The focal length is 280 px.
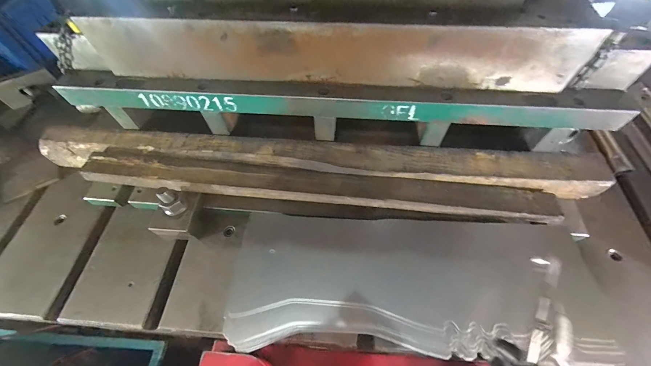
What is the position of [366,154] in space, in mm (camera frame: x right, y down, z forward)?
(86, -59, 577)

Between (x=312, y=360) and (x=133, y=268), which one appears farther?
(x=133, y=268)

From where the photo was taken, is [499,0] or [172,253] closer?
[499,0]

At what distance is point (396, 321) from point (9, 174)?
94.5 cm

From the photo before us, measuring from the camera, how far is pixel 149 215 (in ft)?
1.957

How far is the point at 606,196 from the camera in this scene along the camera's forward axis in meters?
0.625

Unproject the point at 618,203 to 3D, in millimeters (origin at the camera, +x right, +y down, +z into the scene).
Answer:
(651, 45, 618)

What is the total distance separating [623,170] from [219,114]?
36.42 inches

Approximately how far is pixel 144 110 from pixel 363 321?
0.597m

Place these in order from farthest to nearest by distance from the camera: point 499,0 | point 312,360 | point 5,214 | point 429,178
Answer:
point 5,214 > point 429,178 > point 312,360 > point 499,0

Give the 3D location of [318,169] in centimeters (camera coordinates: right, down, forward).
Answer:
(-1.6, -2.8, 58.0)

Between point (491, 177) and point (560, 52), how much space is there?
9.00 inches

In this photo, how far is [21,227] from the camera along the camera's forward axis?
0.603 meters

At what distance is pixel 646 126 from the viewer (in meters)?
0.689

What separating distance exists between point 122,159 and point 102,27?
251 mm

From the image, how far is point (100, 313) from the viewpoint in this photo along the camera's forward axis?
1.701ft

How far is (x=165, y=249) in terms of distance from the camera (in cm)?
58.9

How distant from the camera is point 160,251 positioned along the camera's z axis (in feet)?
1.924

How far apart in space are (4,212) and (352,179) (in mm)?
782

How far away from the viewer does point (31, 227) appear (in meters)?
0.608

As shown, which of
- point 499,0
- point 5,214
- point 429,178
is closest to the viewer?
point 499,0

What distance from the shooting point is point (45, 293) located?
562 mm

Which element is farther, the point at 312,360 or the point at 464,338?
the point at 312,360
